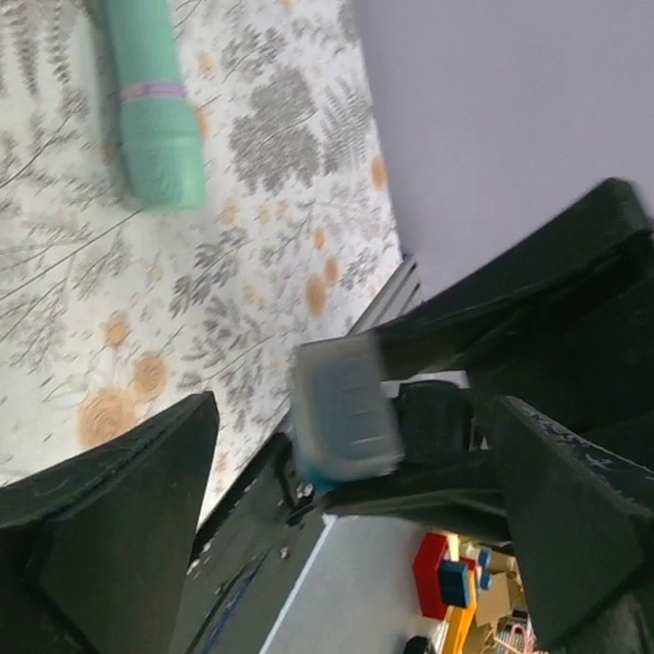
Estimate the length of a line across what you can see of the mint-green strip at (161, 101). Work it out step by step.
True span ≈ 3.8 cm
Edges: (119, 108), (188, 98)
Span in pixels = √((188 − 119)² + (108 − 98)²) = 70 px
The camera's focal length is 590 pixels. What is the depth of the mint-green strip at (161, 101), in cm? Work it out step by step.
Distance from the camera = focal length × true span ÷ span in pixels = 590 × 3.8 ÷ 70 = 32.0 cm
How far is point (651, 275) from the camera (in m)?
0.175
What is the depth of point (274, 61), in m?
0.494
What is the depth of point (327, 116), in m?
0.580
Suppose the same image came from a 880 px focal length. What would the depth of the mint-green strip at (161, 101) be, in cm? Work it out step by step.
Distance from the camera = focal length × true span ÷ span in pixels = 880 × 3.8 ÷ 70 = 47.8 cm
